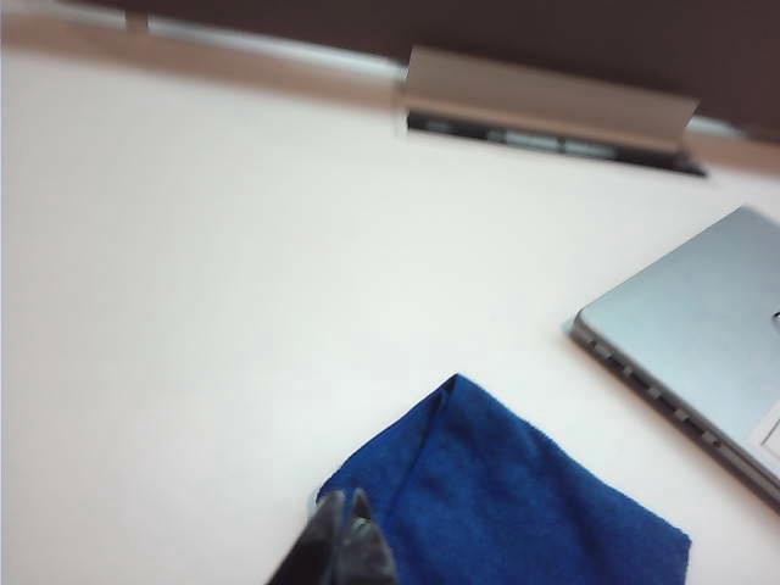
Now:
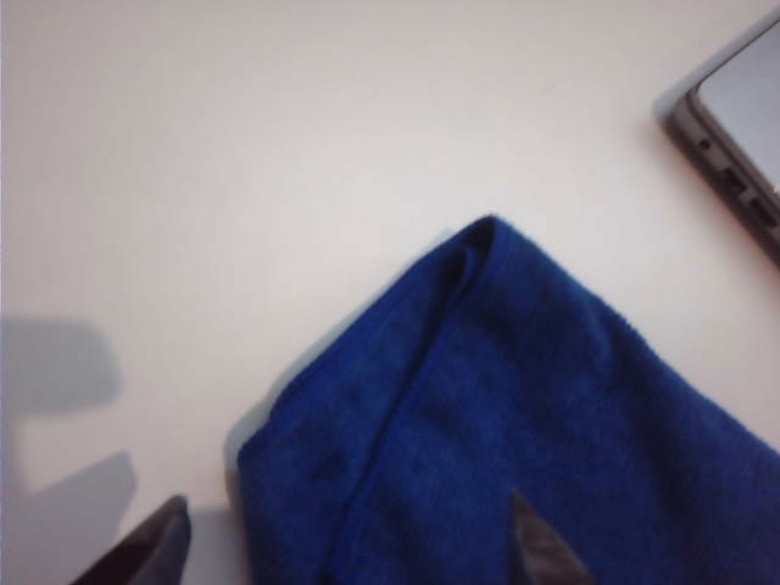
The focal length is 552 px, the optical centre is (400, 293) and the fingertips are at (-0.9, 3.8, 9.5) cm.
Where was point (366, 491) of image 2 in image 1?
[390, 523]
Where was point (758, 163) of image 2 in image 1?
[628, 351]
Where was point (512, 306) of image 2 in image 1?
[470, 421]
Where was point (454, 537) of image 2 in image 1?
[443, 551]
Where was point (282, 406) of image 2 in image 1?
[339, 469]
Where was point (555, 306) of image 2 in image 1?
[496, 421]
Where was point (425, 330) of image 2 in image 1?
[422, 440]
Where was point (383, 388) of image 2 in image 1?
[398, 469]
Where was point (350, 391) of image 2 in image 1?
[378, 466]
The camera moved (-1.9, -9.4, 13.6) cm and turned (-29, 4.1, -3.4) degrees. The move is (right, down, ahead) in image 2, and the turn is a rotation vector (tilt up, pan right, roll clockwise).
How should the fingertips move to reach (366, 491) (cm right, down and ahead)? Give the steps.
Same point in image 1: (390, 523)
Lens distortion: small
Without the rotation = (390, 523) rotated by (29, -4.1, 3.4) degrees = (347, 230)
Parallax in y = 230 − 491 = -261 px
Pixels from centre = 230 − 293 = -63 px
Depth = (focal length × move down − pixels from centre × move ahead) / parallax = (552 × (-9.4) − (-63) × 13.6) / (-261) = (-5188.8 − (-856.8)) / (-261) = -4332 / (-261) = 16.6 cm
Right of the camera = (x − centre x) × depth / focal length = (366 − 400) × 16.6 / 552 = -1.0 cm
Down from the camera = (y − centre y) × depth / focal length = (491 − 293) × 16.6 / 552 = 6.0 cm
Offset = (right, down, depth) − fingertips = (-1.0, 6.0, 16.6) − (-0.9, 3.8, 9.5) = (-0.1, 2.2, 7.1) cm
Between the fingers? no
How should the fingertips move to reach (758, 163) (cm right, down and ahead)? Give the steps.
Same point in image 1: (628, 351)
Lens distortion: small
Without the rotation = (628, 351) rotated by (29, -4.1, 3.4) degrees = (602, 75)
Parallax in x = 602 − 758 = -156 px
Pixels from centre = 602 − 400 = 202 px
Depth = (focal length × move right − pixels from centre × move ahead) / parallax = (552 × (-1.9) − 202 × 13.6) / (-156) = (-1048.8 − 2747.2) / (-156) = -3796 / (-156) = 24.3 cm
Right of the camera = (x − centre x) × depth / focal length = (758 − 400) × 24.3 / 552 = 15.8 cm
Down from the camera = (y − centre y) × depth / focal length = (163 − 293) × 24.3 / 552 = -5.7 cm
Offset = (right, down, depth) − fingertips = (15.8, -5.7, 24.3) − (-0.9, 3.8, 9.5) = (16.7, -9.5, 14.8) cm
Between the fingers? no
